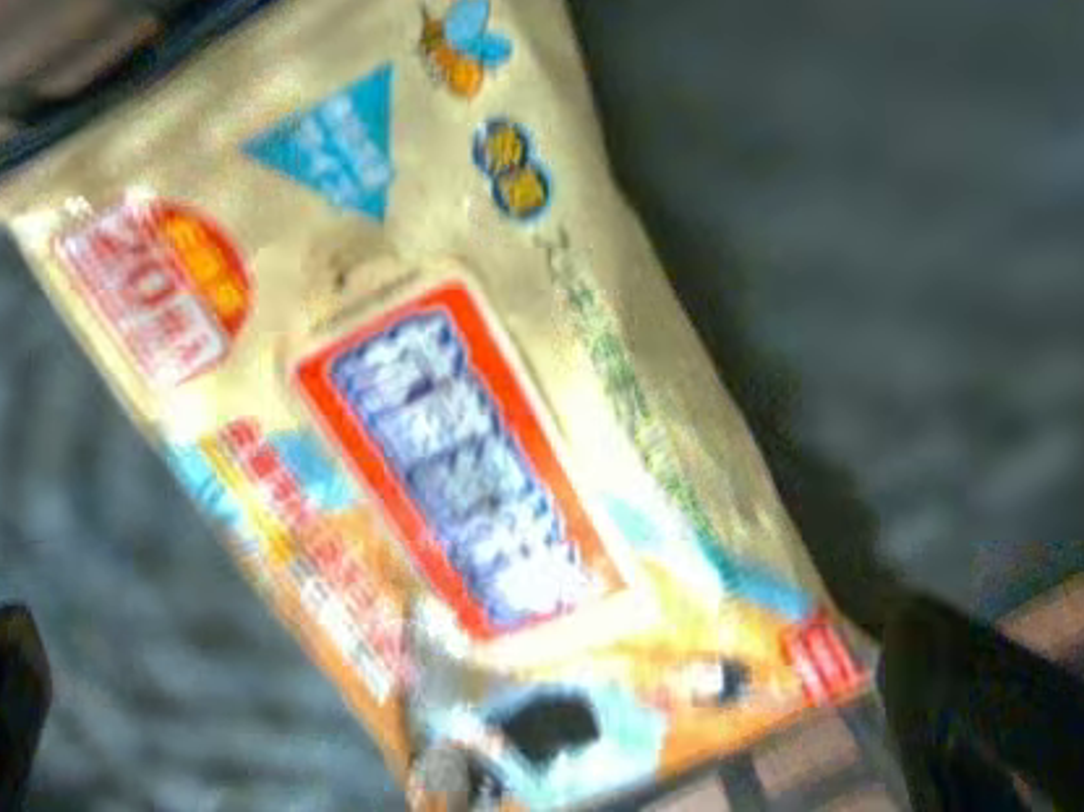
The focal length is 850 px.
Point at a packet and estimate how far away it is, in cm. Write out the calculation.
Pixel: (338, 249)
Edges: (188, 491), (668, 284)
Apparent size = √((668 − 188)² + (491 − 284)²) = 523 px
Actual size ≈ 11.7 cm
Distance = focal length × actual size ÷ apparent size = 850 × 11.7 ÷ 523 = 19.0 cm
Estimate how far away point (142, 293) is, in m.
0.178
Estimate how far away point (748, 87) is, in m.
0.193
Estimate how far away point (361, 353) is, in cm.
17.9
